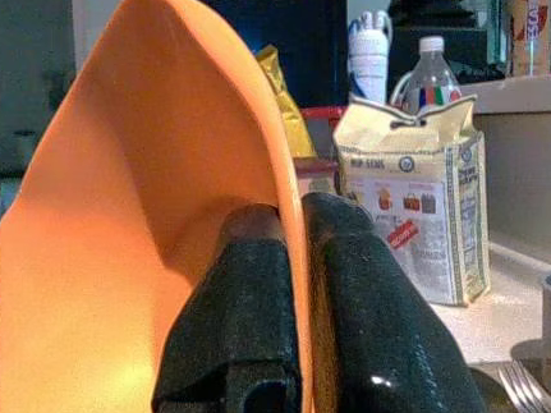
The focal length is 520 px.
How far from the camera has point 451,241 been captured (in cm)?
53.7

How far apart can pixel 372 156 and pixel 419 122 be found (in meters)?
0.082

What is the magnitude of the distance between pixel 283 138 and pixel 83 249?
10.3 cm

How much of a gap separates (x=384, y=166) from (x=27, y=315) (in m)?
0.448

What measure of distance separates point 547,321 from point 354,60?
56.2cm

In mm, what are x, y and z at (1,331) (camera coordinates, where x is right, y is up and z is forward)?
(-82, -37, 154)

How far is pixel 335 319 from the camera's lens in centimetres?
6.4

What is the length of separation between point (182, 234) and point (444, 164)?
1.364 ft

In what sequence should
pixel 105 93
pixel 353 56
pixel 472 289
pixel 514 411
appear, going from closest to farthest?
pixel 105 93 → pixel 514 411 → pixel 472 289 → pixel 353 56

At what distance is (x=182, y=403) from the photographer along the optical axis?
62mm

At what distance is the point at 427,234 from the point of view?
54.4cm

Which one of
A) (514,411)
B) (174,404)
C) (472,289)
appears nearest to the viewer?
(174,404)

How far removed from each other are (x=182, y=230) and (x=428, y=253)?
0.440 meters

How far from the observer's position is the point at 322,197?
0.087 metres

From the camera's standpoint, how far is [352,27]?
2.790 ft

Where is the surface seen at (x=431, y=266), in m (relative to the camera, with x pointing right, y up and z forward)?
(0.161, -0.061, 0.552)

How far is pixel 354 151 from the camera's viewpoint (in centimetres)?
58.6

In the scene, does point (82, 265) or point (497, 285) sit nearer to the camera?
point (82, 265)

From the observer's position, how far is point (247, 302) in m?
0.065

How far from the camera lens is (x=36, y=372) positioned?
151mm

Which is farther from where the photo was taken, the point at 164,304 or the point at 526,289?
the point at 526,289

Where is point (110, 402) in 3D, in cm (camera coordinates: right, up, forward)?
(-4.6, -5.5, 14.7)

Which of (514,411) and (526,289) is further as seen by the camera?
(526,289)
